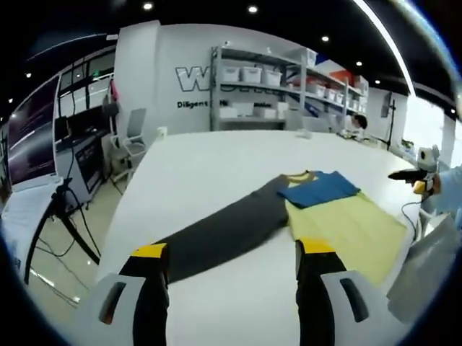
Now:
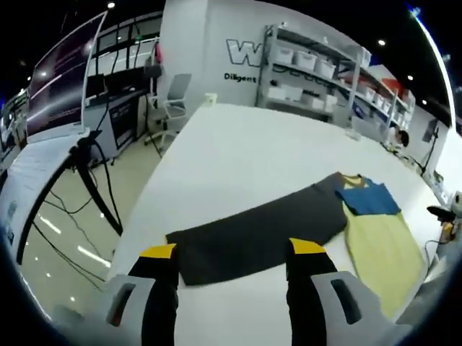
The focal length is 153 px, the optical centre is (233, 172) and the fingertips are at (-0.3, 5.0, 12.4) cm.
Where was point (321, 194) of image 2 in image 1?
[260, 199]
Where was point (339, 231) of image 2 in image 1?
[281, 227]
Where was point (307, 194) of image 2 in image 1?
[245, 202]
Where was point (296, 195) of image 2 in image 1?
[234, 205]
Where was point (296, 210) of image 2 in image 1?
[234, 218]
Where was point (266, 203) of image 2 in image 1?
[207, 216]
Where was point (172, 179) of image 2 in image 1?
[136, 207]
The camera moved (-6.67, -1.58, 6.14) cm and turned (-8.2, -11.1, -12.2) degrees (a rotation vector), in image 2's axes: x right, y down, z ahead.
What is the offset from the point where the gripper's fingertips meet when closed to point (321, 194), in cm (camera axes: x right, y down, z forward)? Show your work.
Same point in image 1: (260, 199)
Lens distortion: too large to triangulate
Depth by eye ≈ 30.3 cm
Right of the camera ≈ 19.9 cm
Down from the camera ≈ 5.1 cm
From the fingertips = (right, down, depth) - fingertips = (19.9, 5.1, 30.3) - (-0.3, 5.0, 12.4) = (20.2, 0.1, 17.9) cm
Between the fingers? no
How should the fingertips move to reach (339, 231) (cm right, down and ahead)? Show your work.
Same point in image 1: (281, 227)
Lens distortion: too large to triangulate
Depth by eye ≈ 22.5 cm
Right of the camera ≈ 20.2 cm
Down from the camera ≈ 11.2 cm
From the fingertips = (right, down, depth) - fingertips = (20.2, 11.2, 22.5) - (-0.3, 5.0, 12.4) = (20.5, 6.2, 10.1) cm
Between the fingers? no
